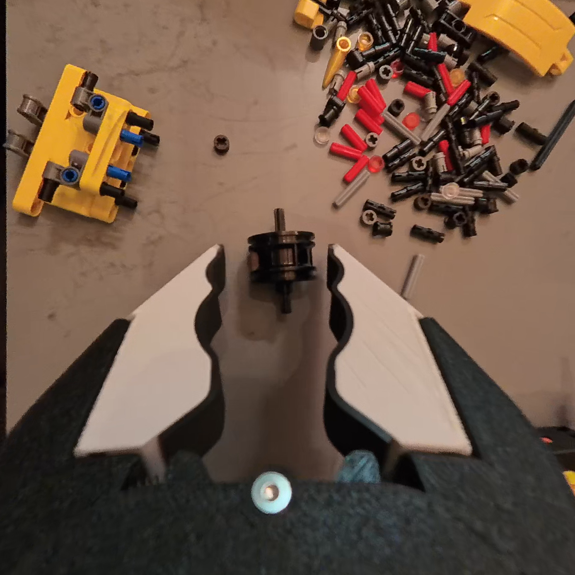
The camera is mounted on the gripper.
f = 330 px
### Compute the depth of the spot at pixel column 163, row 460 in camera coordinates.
6.4 cm.

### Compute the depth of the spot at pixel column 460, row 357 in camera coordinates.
8.3 cm.

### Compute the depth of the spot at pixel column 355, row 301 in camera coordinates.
10.1 cm.

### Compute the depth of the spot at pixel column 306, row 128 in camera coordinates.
16.8 cm.

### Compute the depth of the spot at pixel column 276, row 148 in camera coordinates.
16.5 cm.

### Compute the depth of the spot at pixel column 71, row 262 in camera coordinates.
15.2 cm.

